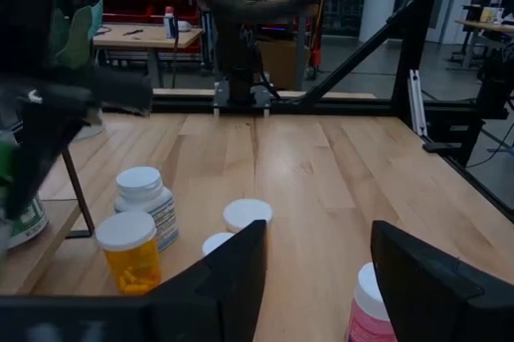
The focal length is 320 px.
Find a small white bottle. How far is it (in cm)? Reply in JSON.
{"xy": [146, 197], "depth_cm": 30.2}
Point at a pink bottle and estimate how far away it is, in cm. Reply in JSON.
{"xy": [371, 341], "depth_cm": 23.1}
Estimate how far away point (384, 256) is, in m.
0.095
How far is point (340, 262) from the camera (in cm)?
34.2
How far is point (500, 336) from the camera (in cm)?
5.1
